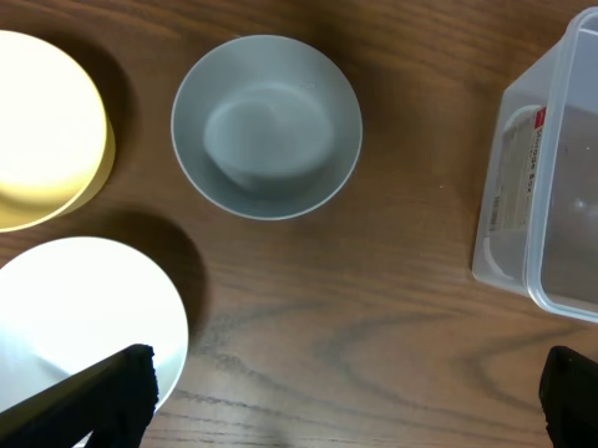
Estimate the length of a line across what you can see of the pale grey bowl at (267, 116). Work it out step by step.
Actual span ≈ 12.0 cm
Edges: (199, 60), (333, 194)
Span in the image = √((333 - 199)² + (194 - 60)²) = 190 px
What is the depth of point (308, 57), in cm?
26.9
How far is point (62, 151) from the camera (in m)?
0.278
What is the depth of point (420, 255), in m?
0.313
